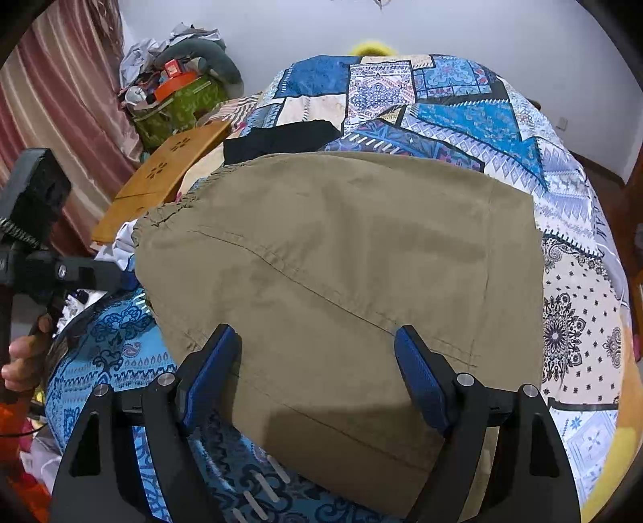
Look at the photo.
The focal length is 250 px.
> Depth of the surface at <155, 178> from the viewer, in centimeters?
~57.0 cm
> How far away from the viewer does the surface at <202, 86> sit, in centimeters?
~111.8 cm
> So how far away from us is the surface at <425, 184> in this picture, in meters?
~0.195 m
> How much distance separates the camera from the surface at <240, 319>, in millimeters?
~117 mm
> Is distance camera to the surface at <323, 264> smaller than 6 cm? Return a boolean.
false
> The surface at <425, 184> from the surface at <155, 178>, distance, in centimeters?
~69.2 cm
